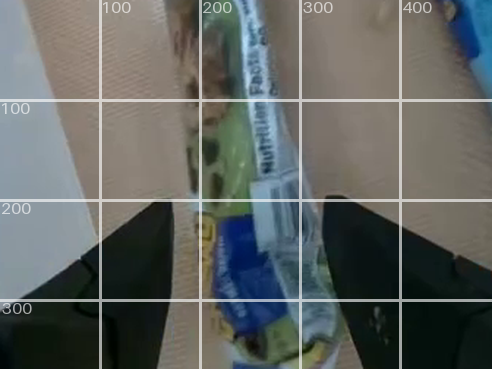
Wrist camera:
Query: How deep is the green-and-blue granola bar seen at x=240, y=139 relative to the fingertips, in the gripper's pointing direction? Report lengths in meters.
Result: 0.014
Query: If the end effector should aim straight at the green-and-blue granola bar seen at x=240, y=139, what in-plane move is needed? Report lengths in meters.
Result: 0.000 to the left, 0.012 up
